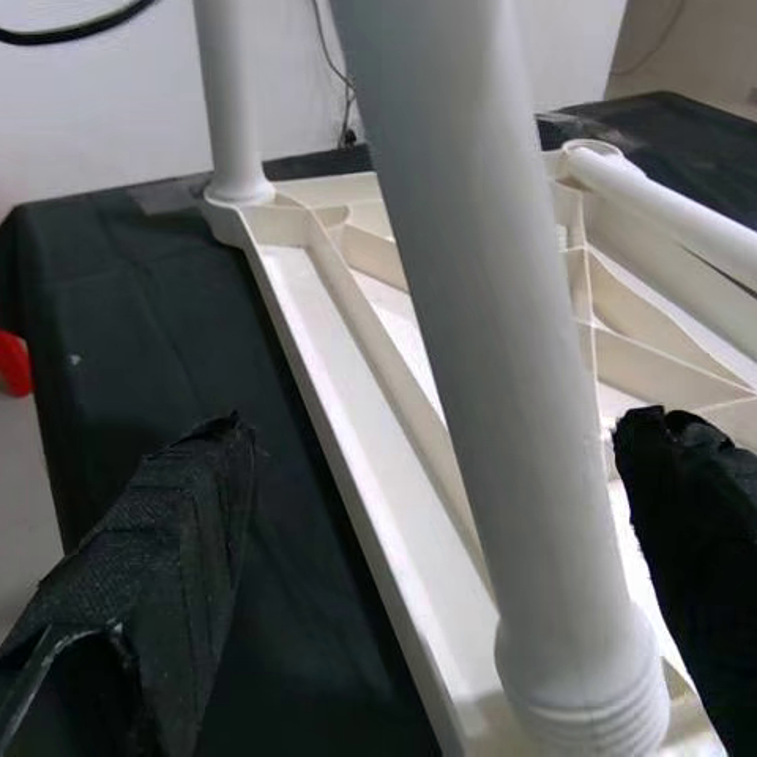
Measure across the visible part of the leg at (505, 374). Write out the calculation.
Real size: about 3.2 cm
Opposite edges: (439, 392), (582, 355)
Size in pixels = sqrt((582 - 439)^2 + (392 - 355)^2) = 148 px
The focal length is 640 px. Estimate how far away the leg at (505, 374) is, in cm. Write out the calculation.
Distance = focal length * real size / size in pixels = 640 * 3.2 / 148 = 13.8 cm
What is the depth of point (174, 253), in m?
0.48
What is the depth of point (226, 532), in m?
0.09
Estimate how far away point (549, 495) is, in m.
0.14
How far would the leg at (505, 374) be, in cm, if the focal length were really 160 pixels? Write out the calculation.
Distance = focal length * real size / size in pixels = 160 * 3.2 / 148 = 3.5 cm
